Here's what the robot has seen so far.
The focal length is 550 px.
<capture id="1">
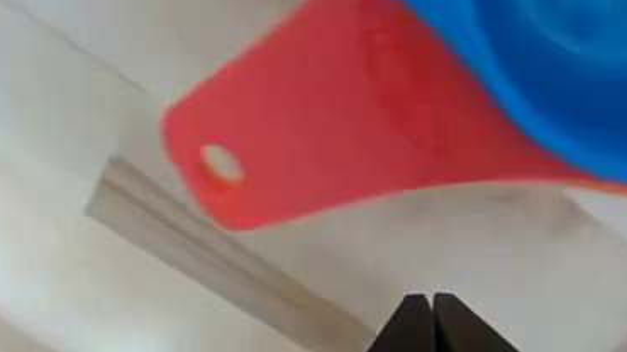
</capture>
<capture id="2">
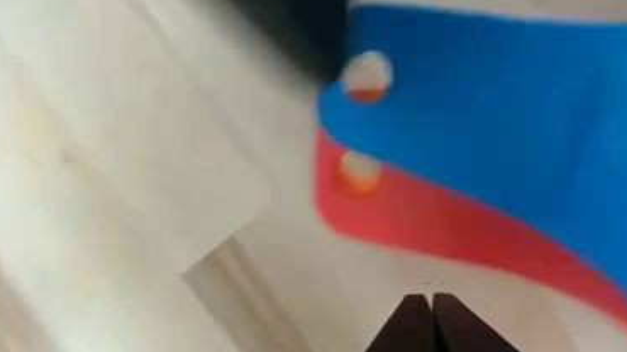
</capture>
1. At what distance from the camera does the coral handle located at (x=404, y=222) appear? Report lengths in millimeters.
158
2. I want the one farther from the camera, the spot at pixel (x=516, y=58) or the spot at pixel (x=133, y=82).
spot at pixel (x=133, y=82)
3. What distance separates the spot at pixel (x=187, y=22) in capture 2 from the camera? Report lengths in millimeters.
171
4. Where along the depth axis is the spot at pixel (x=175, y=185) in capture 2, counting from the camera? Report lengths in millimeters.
176
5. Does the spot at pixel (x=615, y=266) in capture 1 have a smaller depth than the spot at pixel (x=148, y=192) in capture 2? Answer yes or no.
yes
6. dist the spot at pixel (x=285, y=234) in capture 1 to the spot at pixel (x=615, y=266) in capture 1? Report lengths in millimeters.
97
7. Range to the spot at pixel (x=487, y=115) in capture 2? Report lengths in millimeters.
105
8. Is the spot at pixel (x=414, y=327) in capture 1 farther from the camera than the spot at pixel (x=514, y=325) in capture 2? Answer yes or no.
no
